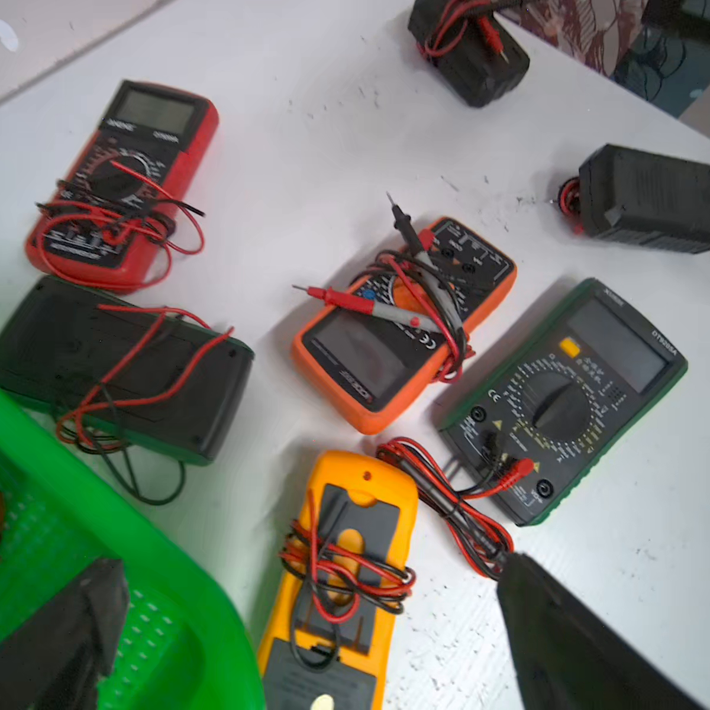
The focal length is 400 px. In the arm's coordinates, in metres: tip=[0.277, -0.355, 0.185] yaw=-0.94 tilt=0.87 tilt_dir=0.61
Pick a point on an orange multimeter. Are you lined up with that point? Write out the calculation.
Orange multimeter: at (369, 361)
Where the gripper would land if lowered vertically: (308, 548)
Gap right in the image ≈ 0.039 m
Gap up in the image ≈ 0.101 m
Image right, in the arm's axes = (cos(yaw), sin(yaw)) = (cos(-0.94), sin(-0.94)) = (0.590, -0.808)
Image up, in the arm's axes = (-sin(yaw), cos(yaw)) = (0.808, 0.590)
Move = gap right × image right + gap up × image up = 0.039 × (0.590, -0.808) + 0.101 × (0.808, 0.590) = (0.105, 0.028) m
Goal = tip + move = (0.277, -0.355) + (0.105, 0.028) = (0.382, -0.327) m
Distance to move = √(0.105² + 0.028²) = 0.109 m
Lined up (within 0.02 m)? 0.109 ≥ 0.02, so no
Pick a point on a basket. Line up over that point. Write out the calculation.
Basket: at (184, 664)
Where the gripper would land if lowered vertically: (308, 548)
Gap right in the image ≈ -0.070 m
Gap up in the image ≈ -0.057 m
Image right, in the arm's axes = (cos(yaw), sin(yaw)) = (cos(-0.94), sin(-0.94)) = (0.590, -0.808)
Image up, in the arm's axes = (-sin(yaw), cos(yaw)) = (0.808, 0.590)
Move = gap right × image right + gap up × image up = -0.070 × (0.590, -0.808) + (-0.057) × (0.808, 0.590) = (-0.087, 0.023) m
Goal = tip + move = (0.277, -0.355) + (-0.087, 0.023) = (0.190, -0.332) m
Distance to move = √((-0.087)² + 0.023²) = 0.090 m
Lined up already (within 0.02 m)? 0.090 ≥ 0.02, so no
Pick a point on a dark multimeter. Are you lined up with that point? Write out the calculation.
Dark multimeter: at (598, 365)
Where the gripper would land if lowered vertically: (308, 548)
Gap right in the image ≈ 0.198 m
Gap up in the image ≈ 0.105 m
Image right, in the arm's axes = (cos(yaw), sin(yaw)) = (cos(-0.94), sin(-0.94)) = (0.590, -0.808)
Image up, in the arm's axes = (-sin(yaw), cos(yaw)) = (0.808, 0.590)
Move = gap right × image right + gap up × image up = 0.198 × (0.590, -0.808) + 0.105 × (0.808, 0.590) = (0.202, -0.098) m
Goal = tip + move = (0.277, -0.355) + (0.202, -0.098) = (0.479, -0.453) m
Distance to move = √(0.202² + (-0.098)²) = 0.225 m
Lined up (within 0.02 m)? 0.225 ≥ 0.02, so no
